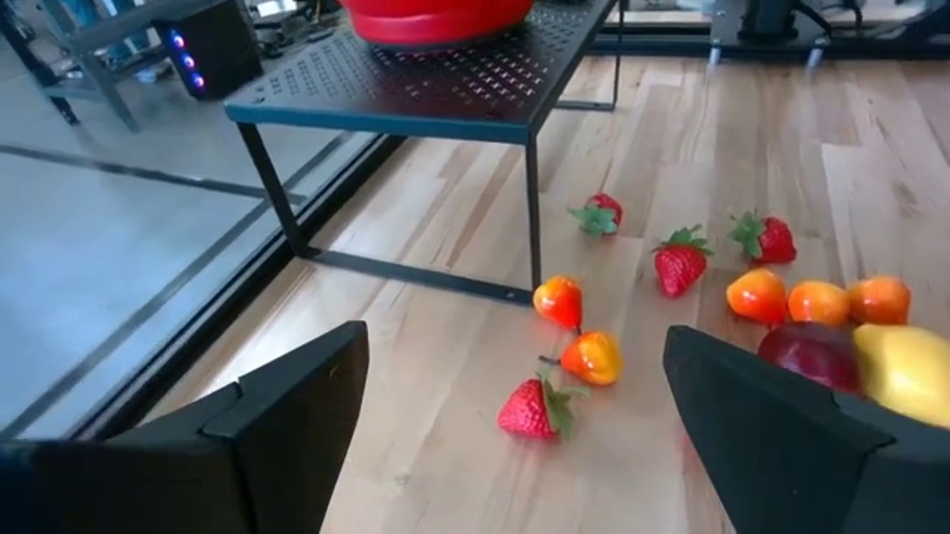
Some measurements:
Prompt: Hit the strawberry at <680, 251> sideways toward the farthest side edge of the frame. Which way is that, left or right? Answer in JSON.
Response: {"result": "left"}

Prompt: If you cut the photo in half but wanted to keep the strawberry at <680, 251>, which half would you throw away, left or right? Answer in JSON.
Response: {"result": "left"}

